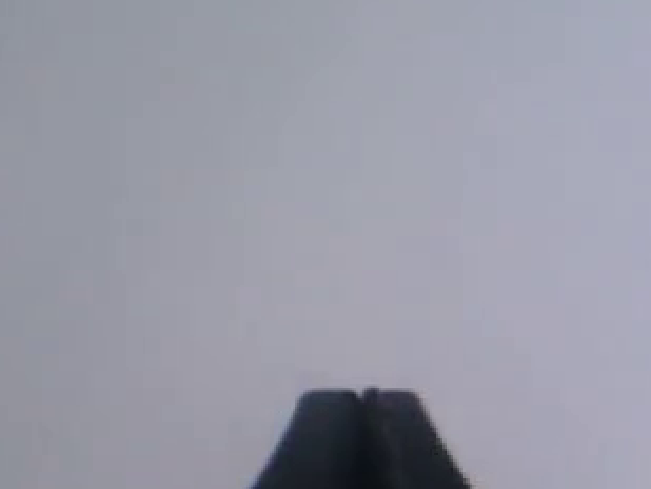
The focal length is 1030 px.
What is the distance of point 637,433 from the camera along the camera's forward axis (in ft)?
2.239

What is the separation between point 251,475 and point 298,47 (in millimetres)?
277

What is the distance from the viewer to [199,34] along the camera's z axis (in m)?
0.625

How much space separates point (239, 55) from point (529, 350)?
26.7 centimetres

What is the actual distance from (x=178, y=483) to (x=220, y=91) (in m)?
0.253

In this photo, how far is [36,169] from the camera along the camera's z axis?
0.632 meters

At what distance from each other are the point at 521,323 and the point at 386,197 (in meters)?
0.122

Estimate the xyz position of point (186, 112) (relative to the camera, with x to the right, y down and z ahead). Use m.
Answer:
(-0.085, -0.081, 0.634)

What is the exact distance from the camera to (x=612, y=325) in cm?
66.7

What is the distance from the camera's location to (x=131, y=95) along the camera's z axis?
2.064ft

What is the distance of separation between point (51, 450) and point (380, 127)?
0.289 meters

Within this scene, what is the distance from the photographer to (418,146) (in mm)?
652

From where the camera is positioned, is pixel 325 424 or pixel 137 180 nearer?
pixel 325 424

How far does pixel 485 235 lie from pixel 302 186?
122 mm

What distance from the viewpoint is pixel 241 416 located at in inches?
26.63

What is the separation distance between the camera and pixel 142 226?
0.646 m

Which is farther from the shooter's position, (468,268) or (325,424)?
(468,268)

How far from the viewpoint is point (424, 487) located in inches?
3.69

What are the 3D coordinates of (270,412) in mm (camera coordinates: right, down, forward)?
(-35, 108, 678)

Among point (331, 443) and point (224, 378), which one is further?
point (224, 378)

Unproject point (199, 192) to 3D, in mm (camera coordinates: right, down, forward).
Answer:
(-78, -32, 645)
